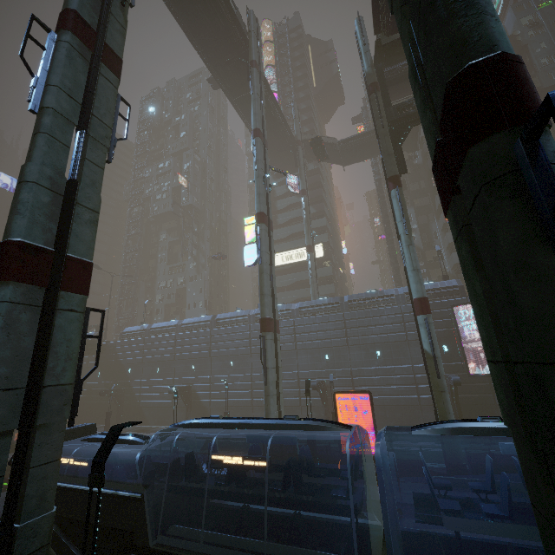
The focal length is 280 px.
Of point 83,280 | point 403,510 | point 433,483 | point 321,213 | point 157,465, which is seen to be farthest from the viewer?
point 321,213

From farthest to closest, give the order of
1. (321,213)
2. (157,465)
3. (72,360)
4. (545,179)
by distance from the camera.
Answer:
(321,213) > (157,465) > (72,360) > (545,179)

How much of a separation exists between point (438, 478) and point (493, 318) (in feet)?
21.3

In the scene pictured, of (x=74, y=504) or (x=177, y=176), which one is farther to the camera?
(x=177, y=176)

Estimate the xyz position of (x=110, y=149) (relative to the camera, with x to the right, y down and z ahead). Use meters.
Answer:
(-6.40, -4.90, 10.63)

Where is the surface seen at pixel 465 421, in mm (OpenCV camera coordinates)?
(4612, 3547, 6816)

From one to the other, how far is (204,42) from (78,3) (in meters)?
26.2

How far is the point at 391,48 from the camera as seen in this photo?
22297 mm

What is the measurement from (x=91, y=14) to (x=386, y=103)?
68.6ft

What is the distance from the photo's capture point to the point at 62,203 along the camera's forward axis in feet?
27.3

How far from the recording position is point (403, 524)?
1292 cm

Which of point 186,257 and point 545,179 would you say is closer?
point 545,179

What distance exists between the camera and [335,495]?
6.91m

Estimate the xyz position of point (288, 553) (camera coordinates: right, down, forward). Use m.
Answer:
(0.26, 6.67, 6.70)

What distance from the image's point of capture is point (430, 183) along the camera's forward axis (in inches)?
1662

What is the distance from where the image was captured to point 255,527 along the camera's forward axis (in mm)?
9289

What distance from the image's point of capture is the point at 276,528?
29.7 feet

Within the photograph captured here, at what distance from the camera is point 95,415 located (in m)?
42.0

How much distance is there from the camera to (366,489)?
1512 centimetres

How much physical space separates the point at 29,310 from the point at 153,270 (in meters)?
62.3

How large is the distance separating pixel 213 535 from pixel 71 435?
27.2 feet

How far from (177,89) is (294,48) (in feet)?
122

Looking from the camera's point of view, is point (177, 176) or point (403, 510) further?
point (177, 176)
